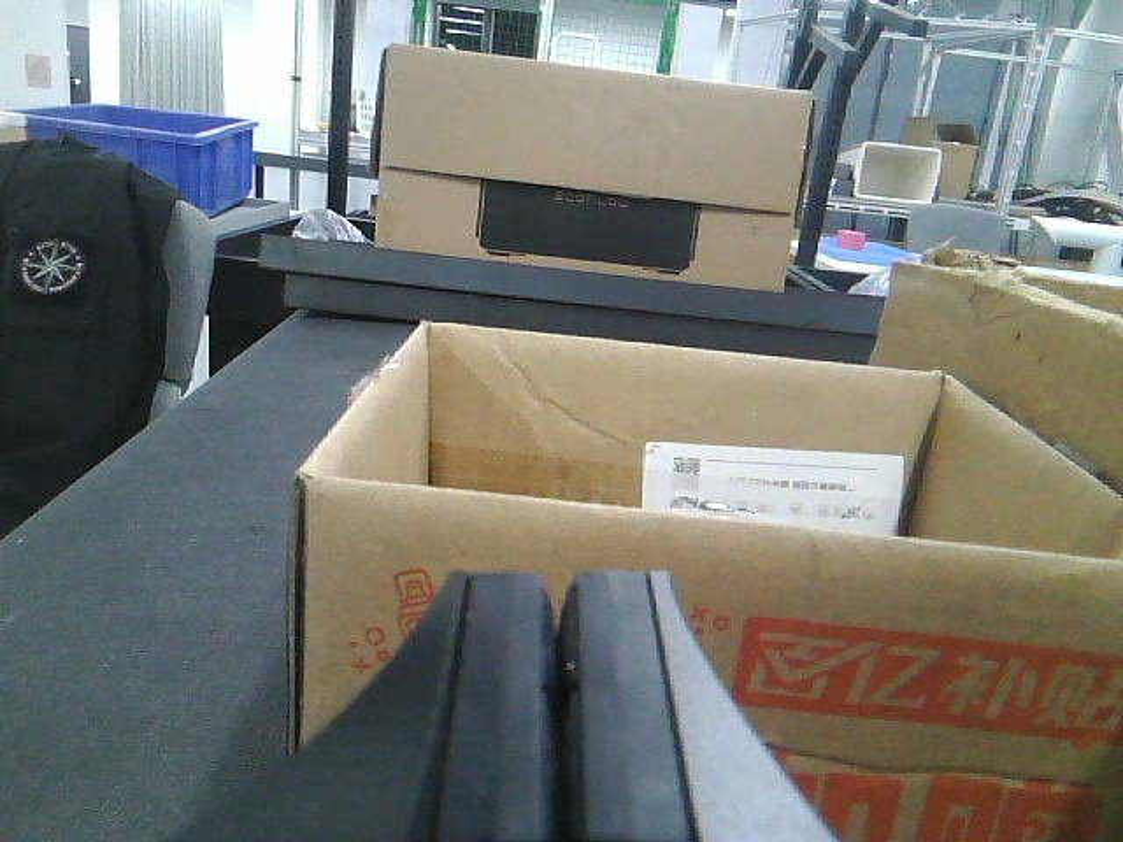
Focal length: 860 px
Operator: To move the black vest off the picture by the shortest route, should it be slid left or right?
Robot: Left
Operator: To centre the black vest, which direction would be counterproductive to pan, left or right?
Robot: Right
